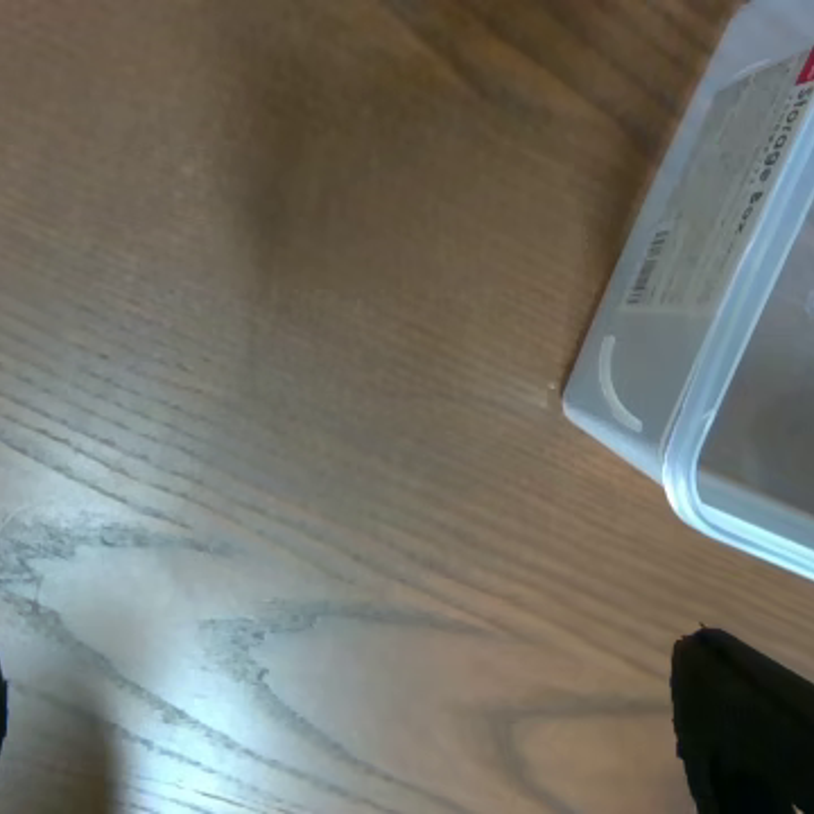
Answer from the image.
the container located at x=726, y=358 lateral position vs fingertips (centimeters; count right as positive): 9
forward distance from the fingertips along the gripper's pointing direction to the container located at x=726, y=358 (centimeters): 10
